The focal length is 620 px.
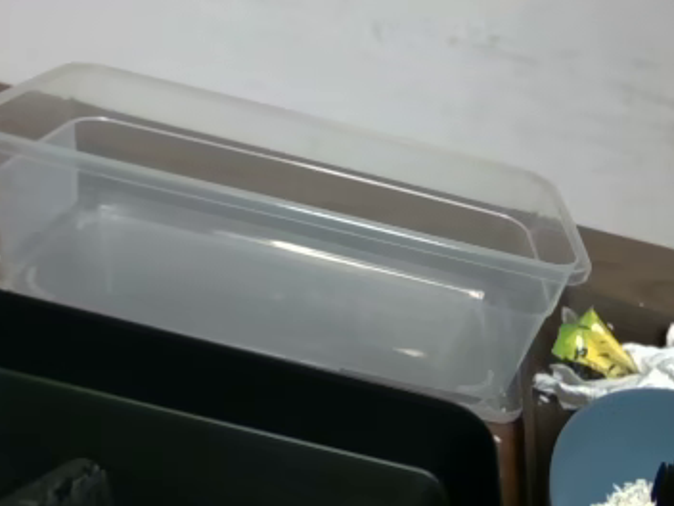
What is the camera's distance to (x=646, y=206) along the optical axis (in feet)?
2.002

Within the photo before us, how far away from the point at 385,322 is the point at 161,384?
120mm

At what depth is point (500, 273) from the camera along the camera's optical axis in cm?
30.4

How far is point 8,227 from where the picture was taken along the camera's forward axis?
1.140ft

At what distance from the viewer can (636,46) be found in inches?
21.34

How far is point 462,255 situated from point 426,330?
60 millimetres

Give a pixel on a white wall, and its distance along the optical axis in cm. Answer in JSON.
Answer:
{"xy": [533, 41], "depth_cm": 55.0}

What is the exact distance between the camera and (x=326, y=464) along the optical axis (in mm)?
299

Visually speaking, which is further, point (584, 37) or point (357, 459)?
point (584, 37)

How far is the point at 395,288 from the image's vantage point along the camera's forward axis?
0.328 meters

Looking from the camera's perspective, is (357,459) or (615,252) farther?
(615,252)

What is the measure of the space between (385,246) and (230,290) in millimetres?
91

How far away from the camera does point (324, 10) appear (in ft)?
1.837

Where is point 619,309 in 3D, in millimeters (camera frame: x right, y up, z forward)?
(229, -46, 488)

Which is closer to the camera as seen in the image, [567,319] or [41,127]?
[41,127]

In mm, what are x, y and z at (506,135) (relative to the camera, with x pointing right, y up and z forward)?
(164, 113, 593)

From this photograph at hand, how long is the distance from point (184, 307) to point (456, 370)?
0.157 metres

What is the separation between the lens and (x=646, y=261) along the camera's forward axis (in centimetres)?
58.4
